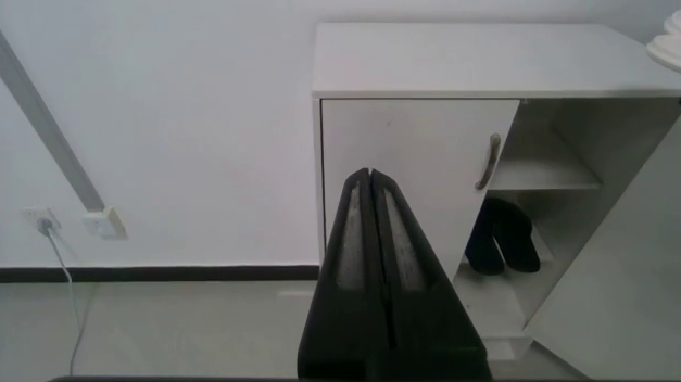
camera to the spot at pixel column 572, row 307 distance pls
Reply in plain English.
From the lens, the spot at pixel column 572, row 307 is about 0.802 m away.
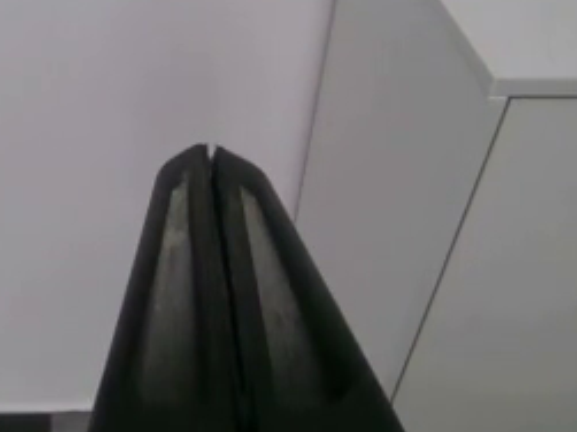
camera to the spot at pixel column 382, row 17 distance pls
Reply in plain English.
From the lens, the spot at pixel column 382, row 17 is about 0.553 m away.
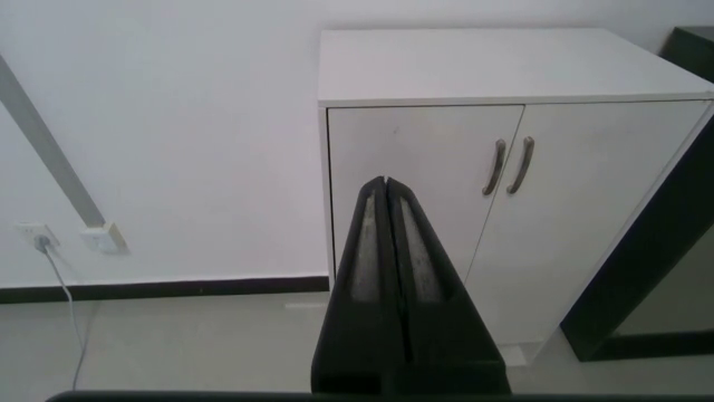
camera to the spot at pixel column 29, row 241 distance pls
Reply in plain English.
From the lens, the spot at pixel column 29, row 241 is about 1.014 m away.
